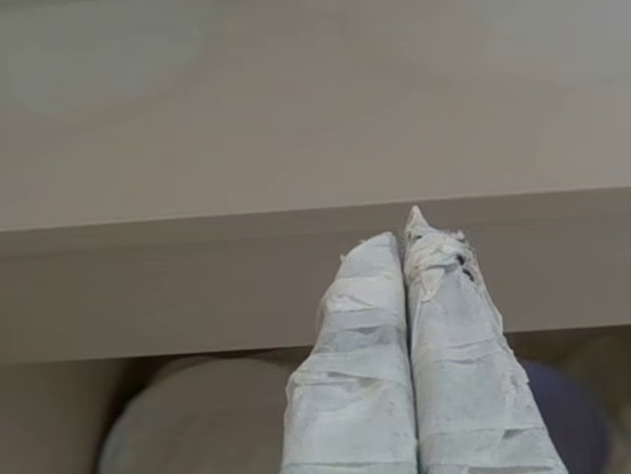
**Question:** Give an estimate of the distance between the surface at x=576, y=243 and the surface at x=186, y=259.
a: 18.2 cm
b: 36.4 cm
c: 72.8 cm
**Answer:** a: 18.2 cm

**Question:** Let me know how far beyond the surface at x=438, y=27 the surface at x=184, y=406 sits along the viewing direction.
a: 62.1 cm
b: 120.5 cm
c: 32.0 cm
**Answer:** c: 32.0 cm

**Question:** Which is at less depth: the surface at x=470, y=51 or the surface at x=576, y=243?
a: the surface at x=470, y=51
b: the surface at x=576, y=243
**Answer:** b: the surface at x=576, y=243

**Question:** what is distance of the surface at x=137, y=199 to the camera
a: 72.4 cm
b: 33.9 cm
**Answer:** b: 33.9 cm

